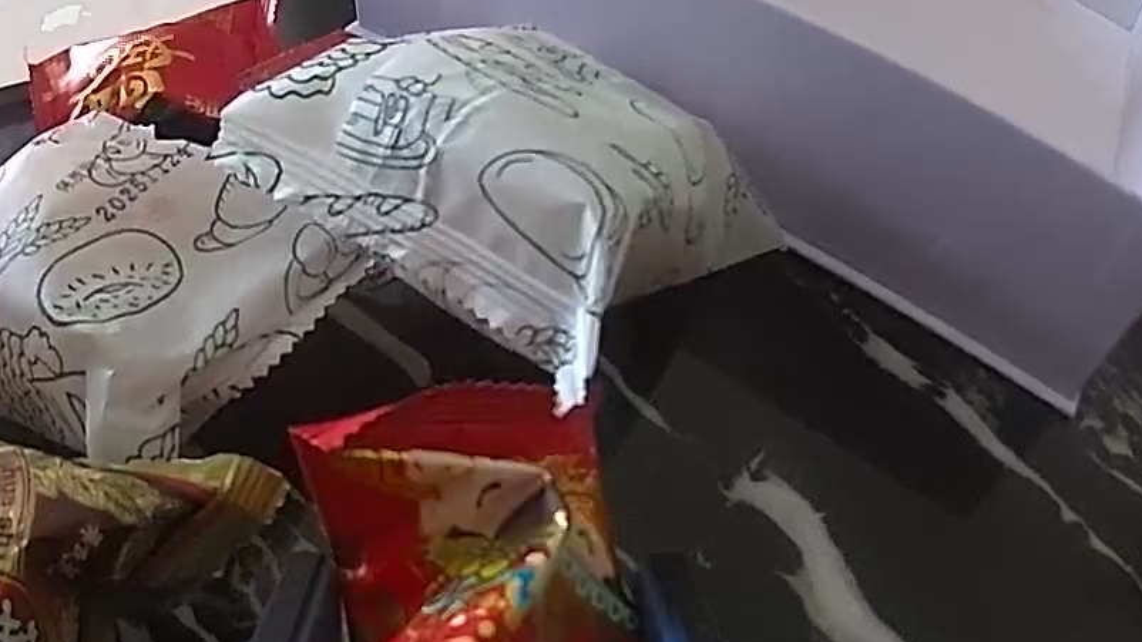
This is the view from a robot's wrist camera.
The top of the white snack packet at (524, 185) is 6 centimetres above the tabletop.
